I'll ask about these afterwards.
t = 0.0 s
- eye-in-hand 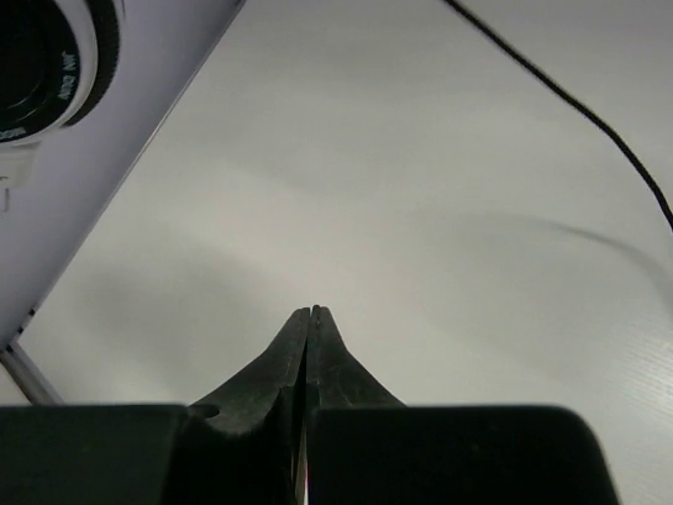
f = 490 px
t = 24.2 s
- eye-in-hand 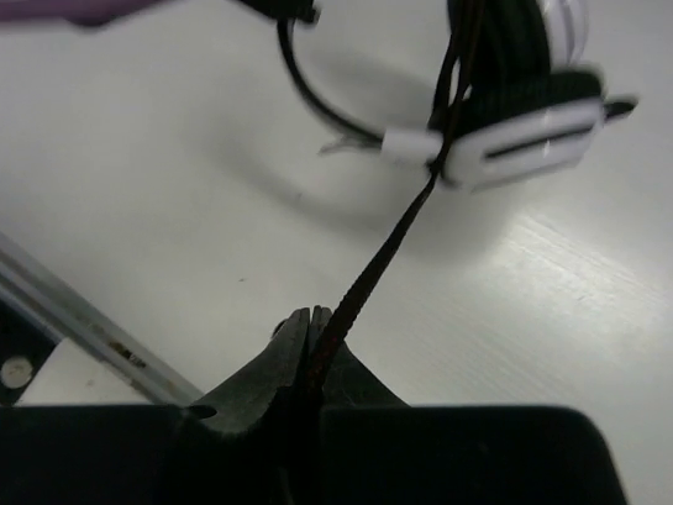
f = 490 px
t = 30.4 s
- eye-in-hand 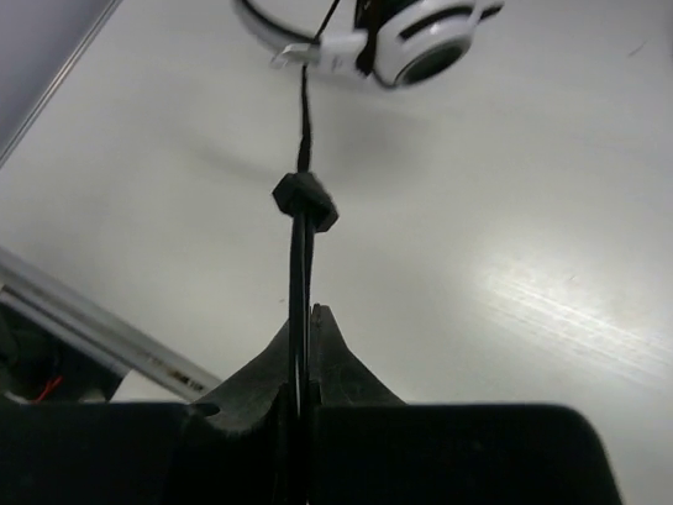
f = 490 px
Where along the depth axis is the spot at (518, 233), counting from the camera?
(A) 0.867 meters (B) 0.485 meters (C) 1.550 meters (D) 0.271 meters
B
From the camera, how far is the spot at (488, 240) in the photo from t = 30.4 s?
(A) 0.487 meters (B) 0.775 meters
A
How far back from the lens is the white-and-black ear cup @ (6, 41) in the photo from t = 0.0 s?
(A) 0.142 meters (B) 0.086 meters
A
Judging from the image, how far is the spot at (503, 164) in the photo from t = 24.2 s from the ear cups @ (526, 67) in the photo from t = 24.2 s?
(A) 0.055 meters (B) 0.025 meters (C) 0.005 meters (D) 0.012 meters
A
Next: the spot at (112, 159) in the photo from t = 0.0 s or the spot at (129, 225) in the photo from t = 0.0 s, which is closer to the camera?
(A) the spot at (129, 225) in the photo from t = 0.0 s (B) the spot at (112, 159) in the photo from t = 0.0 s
A
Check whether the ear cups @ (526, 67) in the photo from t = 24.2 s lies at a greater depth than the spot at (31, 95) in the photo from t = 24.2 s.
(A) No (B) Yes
A
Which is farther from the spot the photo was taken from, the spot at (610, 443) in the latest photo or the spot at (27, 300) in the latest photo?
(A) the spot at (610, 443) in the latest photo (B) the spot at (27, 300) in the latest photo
B
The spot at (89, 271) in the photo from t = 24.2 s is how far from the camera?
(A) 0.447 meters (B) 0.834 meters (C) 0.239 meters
A
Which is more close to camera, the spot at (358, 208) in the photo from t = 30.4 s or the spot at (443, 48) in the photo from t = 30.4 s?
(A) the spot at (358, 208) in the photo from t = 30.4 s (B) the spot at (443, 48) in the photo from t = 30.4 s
B
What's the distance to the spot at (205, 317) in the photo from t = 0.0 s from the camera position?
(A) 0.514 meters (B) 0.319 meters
A
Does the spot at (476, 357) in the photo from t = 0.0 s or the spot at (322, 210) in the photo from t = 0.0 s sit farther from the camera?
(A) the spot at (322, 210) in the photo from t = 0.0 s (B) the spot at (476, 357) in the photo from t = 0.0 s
A
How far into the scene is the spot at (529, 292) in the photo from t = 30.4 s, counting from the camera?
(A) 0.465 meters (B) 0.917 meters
A
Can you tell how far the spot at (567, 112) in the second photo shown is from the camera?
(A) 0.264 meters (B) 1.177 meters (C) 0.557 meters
A
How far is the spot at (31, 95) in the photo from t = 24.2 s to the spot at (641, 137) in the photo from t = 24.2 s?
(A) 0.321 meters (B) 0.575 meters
B
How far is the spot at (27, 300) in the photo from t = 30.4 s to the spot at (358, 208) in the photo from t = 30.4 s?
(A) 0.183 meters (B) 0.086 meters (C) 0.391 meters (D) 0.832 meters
C
